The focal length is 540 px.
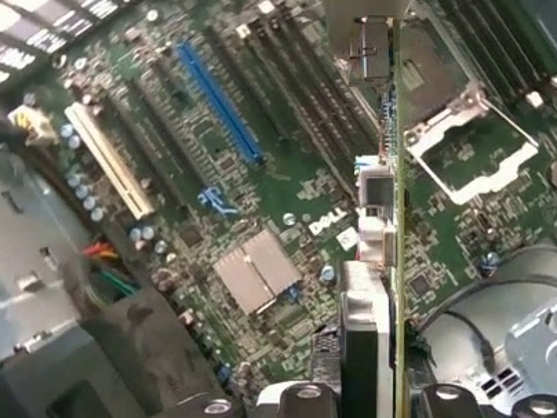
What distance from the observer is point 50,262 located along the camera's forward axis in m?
0.322

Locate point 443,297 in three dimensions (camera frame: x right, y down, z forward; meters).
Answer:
(0.113, 0.060, 0.363)

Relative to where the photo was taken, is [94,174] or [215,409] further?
[94,174]

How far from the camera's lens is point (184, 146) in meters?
0.372

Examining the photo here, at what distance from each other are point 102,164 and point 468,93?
24.6cm

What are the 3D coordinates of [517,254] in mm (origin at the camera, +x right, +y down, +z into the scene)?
(163, 31, 356)

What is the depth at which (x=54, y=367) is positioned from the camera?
24.8cm

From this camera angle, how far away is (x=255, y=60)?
1.199 ft

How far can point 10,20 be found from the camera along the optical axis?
316mm

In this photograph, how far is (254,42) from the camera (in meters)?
0.363

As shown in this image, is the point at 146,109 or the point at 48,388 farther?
the point at 146,109

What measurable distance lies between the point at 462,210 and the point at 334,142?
0.324 feet

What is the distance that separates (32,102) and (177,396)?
221mm

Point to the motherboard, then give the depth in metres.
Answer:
[317,210], 0.368 metres

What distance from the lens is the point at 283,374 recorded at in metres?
0.376

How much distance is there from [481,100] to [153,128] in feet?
0.718

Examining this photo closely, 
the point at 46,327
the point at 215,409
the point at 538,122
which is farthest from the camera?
the point at 538,122

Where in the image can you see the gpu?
(389, 196)

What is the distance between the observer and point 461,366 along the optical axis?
37.5cm
